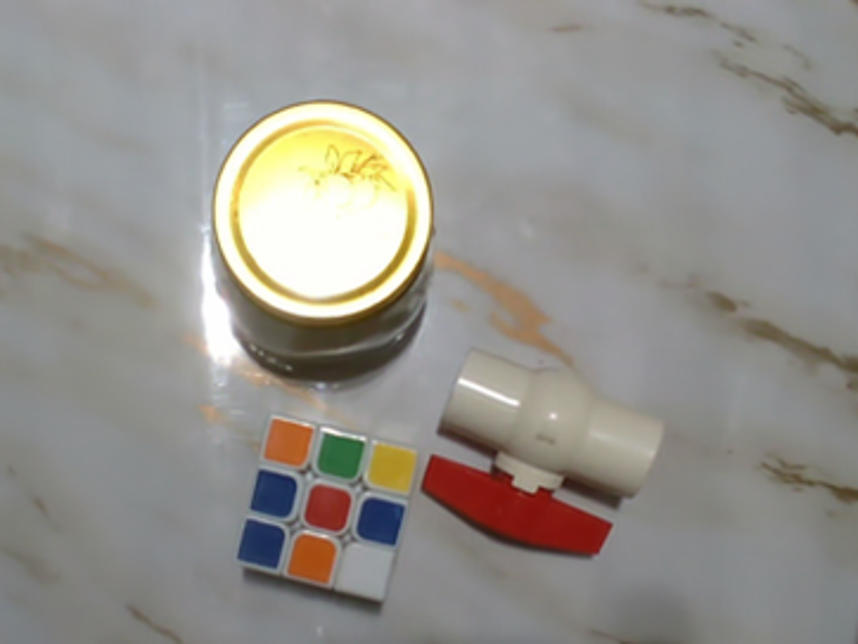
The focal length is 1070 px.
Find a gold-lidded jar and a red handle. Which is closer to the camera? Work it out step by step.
Gold-lidded jar: pixel (325, 230), depth ≈ 34.3 cm
Red handle: pixel (515, 510), depth ≈ 40.8 cm
Compare the depths: 34.3 < 40.8
Closer: gold-lidded jar
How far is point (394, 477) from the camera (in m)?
0.37
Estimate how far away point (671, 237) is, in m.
0.43
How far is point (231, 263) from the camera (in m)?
0.34
